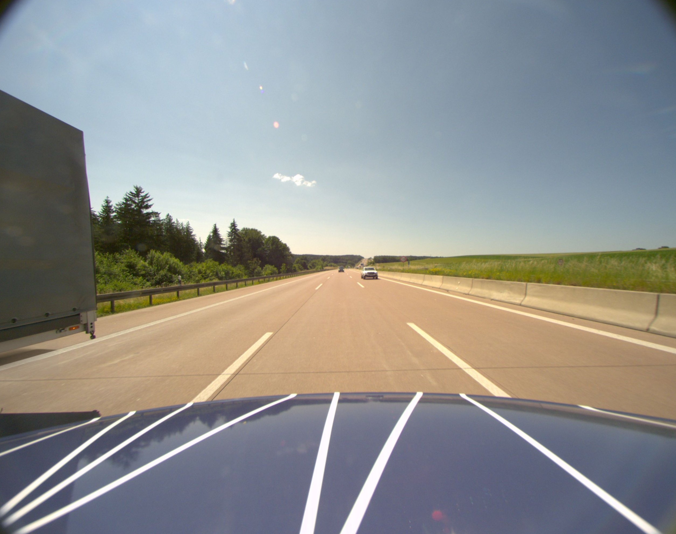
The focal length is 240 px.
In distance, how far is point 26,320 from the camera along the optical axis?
239 cm

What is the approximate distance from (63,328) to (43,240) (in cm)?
98

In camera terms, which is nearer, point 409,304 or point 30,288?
point 30,288

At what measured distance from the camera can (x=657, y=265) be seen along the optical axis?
5241 millimetres

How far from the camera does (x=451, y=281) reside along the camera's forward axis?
567 inches

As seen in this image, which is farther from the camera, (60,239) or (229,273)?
(229,273)

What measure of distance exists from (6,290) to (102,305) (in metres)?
0.92

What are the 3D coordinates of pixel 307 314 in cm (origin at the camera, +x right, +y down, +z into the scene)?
(-107, 171, 866)

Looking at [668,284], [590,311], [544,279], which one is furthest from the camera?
[544,279]

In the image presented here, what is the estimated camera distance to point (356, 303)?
11.0 meters

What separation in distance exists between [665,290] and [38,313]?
10.6 m

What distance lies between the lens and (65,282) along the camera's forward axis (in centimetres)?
277

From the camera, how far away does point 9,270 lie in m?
2.29

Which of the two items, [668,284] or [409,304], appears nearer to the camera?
[668,284]

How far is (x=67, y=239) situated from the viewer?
9.26 feet

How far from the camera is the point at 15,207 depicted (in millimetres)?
2376

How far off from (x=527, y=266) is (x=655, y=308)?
15.9ft

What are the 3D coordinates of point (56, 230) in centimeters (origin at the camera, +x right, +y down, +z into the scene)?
(-311, -41, 271)

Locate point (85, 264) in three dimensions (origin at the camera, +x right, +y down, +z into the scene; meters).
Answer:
(-3.08, -0.02, 2.99)

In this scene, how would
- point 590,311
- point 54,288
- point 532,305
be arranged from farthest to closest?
1. point 532,305
2. point 590,311
3. point 54,288

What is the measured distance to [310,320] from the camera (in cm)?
771

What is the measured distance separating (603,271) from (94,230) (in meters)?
11.7

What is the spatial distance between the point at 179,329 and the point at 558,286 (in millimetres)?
11528
